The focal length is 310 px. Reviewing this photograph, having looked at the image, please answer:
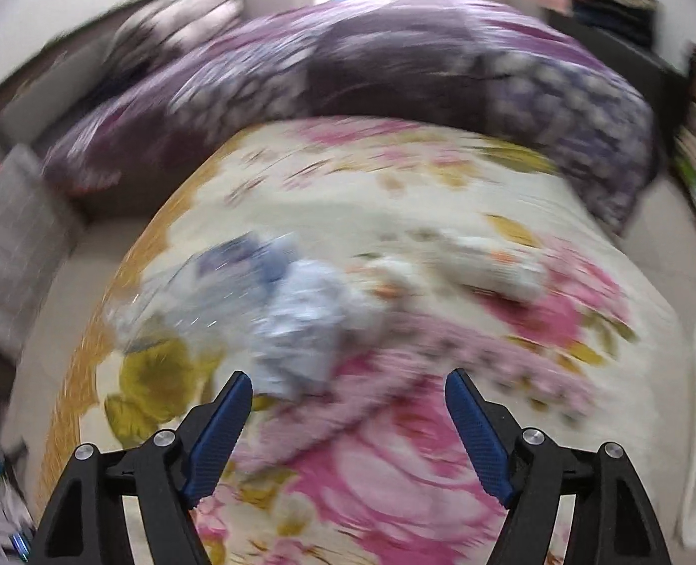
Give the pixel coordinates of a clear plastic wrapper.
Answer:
[190, 295]

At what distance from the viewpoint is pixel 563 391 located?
15.4 centimetres

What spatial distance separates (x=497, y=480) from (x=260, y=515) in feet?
0.534

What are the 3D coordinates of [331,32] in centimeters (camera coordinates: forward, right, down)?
(40.4, -3.0, -43.5)

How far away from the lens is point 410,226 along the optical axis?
0.245 metres

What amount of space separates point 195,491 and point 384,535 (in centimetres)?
13.6

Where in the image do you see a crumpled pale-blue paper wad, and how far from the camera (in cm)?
(305,326), 17.1 cm

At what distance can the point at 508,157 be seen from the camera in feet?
0.964

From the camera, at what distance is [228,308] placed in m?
0.237

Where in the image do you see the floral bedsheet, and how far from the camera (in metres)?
(405, 475), 0.154 metres

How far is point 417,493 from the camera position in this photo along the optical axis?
14.6 centimetres

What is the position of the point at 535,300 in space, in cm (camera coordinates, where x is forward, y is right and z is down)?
(19.8, 13.9, 1.2)

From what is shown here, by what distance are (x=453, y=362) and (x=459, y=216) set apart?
0.124 metres

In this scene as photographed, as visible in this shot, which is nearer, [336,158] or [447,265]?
[447,265]

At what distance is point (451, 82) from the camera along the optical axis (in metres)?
0.319

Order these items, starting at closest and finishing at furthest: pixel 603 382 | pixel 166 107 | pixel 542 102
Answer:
pixel 603 382 < pixel 542 102 < pixel 166 107

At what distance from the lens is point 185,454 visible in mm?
65

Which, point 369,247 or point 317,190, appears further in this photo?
point 317,190

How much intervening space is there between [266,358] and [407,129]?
1.024ft

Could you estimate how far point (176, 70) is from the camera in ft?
2.322
